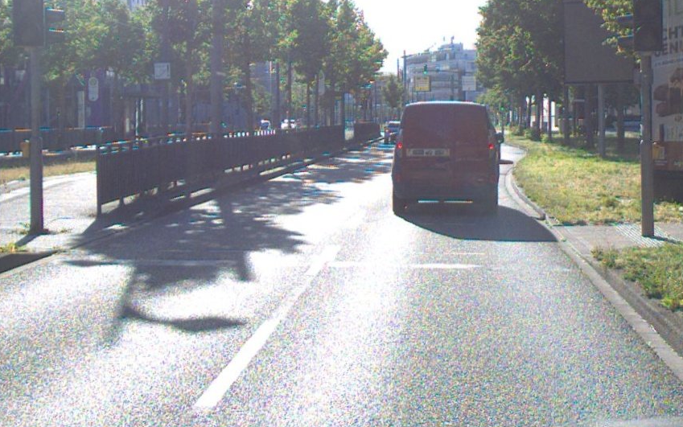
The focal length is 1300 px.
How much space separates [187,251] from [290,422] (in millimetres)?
9259

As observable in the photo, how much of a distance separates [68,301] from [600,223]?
9.73m

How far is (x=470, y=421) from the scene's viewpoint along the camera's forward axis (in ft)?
23.0

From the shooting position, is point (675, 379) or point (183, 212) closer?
point (675, 379)

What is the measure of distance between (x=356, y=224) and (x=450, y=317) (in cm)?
939

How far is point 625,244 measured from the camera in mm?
16370

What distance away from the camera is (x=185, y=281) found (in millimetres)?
13111

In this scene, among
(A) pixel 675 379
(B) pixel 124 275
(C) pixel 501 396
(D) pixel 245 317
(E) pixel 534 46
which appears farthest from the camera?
(E) pixel 534 46

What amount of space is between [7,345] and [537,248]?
8.48 metres

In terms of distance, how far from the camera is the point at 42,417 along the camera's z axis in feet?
23.8

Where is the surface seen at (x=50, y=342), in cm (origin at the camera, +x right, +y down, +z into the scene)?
(-206, 87, 960)

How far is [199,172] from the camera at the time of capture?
27.8 m

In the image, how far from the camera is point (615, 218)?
20.0 metres

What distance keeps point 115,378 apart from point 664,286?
502 centimetres

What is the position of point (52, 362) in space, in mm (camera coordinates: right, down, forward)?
(-1878, 922, 8833)

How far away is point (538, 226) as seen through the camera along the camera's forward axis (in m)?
19.9

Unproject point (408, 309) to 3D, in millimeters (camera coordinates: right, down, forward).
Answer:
(564, 777, 11042)

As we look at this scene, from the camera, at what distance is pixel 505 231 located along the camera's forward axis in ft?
61.7

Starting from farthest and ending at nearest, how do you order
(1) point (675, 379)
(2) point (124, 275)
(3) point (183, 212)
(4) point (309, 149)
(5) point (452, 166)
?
(4) point (309, 149), (3) point (183, 212), (5) point (452, 166), (2) point (124, 275), (1) point (675, 379)

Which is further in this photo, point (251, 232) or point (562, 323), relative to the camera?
point (251, 232)

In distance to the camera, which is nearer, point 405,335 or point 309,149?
point 405,335

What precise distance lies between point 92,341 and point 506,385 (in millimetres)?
3290

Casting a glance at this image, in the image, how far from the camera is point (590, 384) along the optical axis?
8.04m
